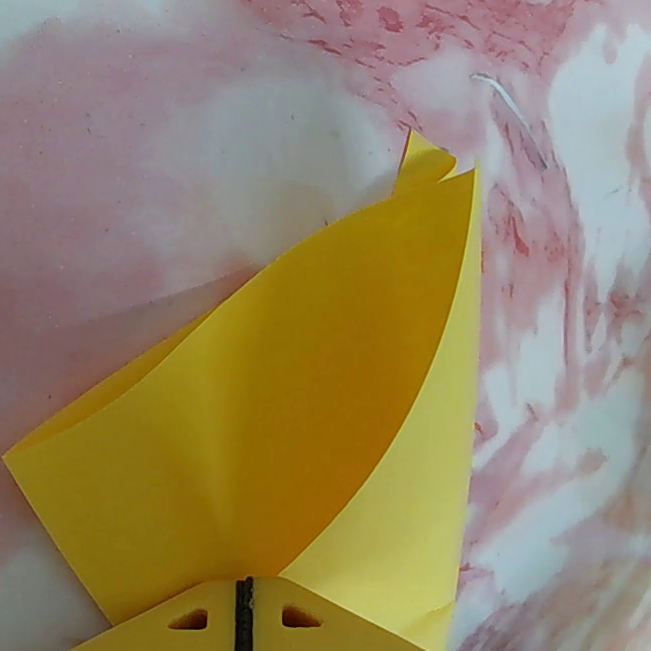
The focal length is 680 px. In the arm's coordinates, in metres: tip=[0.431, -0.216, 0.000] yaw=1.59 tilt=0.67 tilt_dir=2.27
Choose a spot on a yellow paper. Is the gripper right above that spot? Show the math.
Yellow paper: pixel (291, 436)
Going straight down, the gripper lands at: (203, 585)
Offset right in the picture ≈ 0.008 m
Offset up in the picture ≈ 0.025 m
Picture right, in the arm's axes = (cos(yaw), sin(yaw)) = (cos(1.59), sin(1.59)) = (-0.019, 1.000)
Picture up, in the arm's axes = (-sin(yaw), cos(yaw)) = (-1.000, -0.019)
Move = offset right × picture right + offset up × picture up = 0.008 × (-0.019, 1.000) + 0.025 × (-1.000, -0.019) = (-0.025, 0.008) m
Target = tip + move = (0.431, -0.216) + (-0.025, 0.008) = (0.406, -0.208) m
Distance to move = √((-0.025)² + 0.008²) = 0.026 m
Lined up (within 0.02 m)? 0.026 ≥ 0.02, so no
